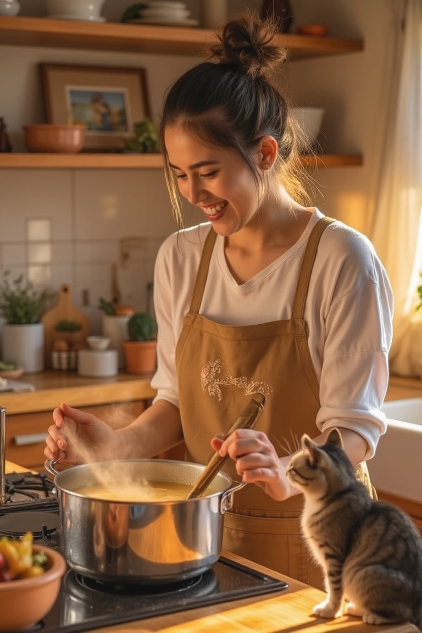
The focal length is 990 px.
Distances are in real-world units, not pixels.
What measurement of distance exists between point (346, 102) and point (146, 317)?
116 centimetres

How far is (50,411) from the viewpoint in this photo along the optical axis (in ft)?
10.5

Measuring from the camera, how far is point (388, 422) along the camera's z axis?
2.67m

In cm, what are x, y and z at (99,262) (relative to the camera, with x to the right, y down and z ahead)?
(-43, -21, 385)

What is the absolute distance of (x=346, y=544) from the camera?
48.9 inches

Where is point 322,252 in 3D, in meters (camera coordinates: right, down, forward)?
(0.20, -0.11, 1.73)

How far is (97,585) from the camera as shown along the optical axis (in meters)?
1.33

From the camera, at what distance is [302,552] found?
172 cm

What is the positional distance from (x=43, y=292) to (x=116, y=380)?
519mm

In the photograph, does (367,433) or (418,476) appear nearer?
(367,433)

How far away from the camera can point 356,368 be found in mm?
1608

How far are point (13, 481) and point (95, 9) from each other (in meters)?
1.95

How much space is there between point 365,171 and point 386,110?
0.27m

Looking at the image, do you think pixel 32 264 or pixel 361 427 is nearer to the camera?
pixel 361 427

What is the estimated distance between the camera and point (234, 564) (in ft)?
4.70

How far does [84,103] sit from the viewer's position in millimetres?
3635

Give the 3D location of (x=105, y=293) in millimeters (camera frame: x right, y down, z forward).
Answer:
(-414, -89, 3869)

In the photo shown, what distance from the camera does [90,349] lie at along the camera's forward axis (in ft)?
11.7

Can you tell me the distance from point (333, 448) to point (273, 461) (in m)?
0.11

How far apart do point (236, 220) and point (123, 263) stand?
2.20m

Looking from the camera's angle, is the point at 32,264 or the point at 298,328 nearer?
the point at 298,328

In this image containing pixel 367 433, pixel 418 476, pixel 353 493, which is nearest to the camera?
pixel 353 493

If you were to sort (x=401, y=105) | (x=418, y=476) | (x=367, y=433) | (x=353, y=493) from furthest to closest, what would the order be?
1. (x=401, y=105)
2. (x=418, y=476)
3. (x=367, y=433)
4. (x=353, y=493)
